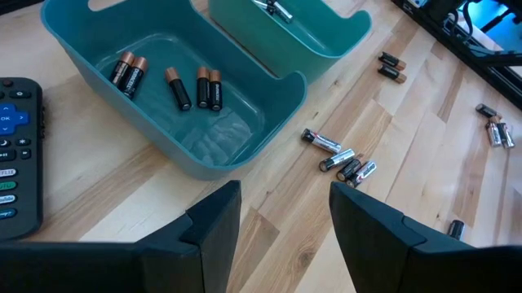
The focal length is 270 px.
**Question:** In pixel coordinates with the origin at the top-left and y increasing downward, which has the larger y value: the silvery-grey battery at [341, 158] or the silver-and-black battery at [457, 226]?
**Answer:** The silver-and-black battery

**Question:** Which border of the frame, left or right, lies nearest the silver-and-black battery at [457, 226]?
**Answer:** Right

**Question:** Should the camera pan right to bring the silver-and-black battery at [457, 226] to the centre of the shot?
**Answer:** Yes

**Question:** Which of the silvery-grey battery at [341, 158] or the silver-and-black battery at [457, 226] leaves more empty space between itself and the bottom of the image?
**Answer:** The silvery-grey battery

